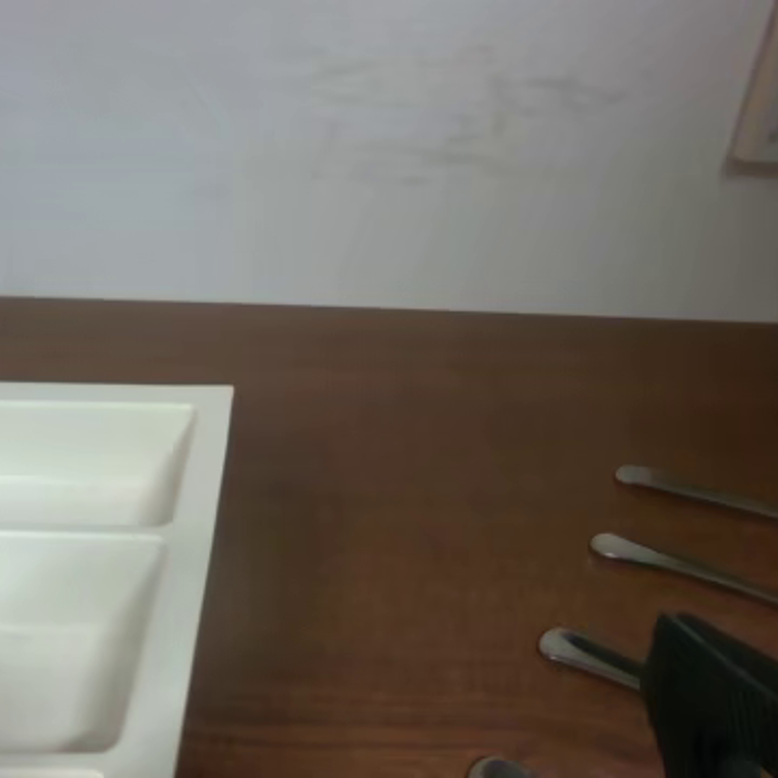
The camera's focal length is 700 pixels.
Would the hand remain short of the slim metal handle at column 610, row 547 following a 530 millimetres forward move along its axis? Answer yes or no.
No.
right shift needed to reach the slim metal handle at column 610, row 547? Answer yes or no.
Yes.
